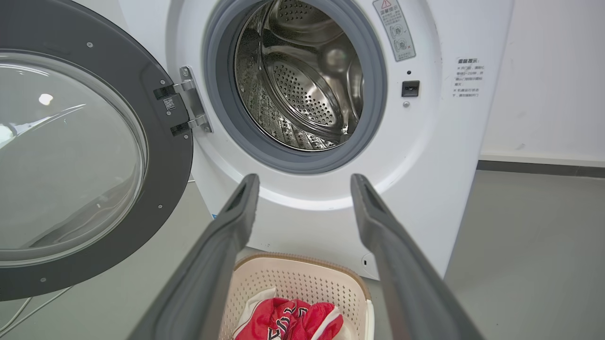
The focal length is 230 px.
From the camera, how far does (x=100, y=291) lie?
705 mm

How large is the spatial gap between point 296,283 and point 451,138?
0.444 meters

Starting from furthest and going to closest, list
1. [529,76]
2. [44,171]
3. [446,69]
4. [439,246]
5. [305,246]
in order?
[529,76]
[305,246]
[439,246]
[44,171]
[446,69]

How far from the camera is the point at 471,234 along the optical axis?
675mm

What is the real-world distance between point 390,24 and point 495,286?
636 millimetres

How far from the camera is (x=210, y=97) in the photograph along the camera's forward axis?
1.586ft

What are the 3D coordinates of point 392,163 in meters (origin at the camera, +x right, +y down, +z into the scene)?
(0.159, -0.009, 0.400)

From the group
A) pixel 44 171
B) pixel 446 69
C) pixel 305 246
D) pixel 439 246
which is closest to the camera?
pixel 446 69

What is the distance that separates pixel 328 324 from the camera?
0.456 metres

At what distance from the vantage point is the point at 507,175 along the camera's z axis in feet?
2.815

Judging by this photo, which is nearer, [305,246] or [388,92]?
[388,92]

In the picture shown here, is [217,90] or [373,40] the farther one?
[217,90]

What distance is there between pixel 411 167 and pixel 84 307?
3.142 feet

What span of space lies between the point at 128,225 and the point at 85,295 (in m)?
0.522

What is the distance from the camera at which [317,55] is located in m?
0.724

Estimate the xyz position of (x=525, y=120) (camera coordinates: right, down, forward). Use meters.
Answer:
(0.764, -0.161, 0.762)

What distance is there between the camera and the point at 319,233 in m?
0.549

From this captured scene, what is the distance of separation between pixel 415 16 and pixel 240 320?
637mm

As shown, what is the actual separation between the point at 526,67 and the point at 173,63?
0.991 metres

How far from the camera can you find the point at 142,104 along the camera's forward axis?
41.1 centimetres

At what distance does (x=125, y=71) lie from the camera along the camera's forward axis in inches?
15.01

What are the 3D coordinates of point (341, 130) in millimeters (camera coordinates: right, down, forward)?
(145, -132, 812)
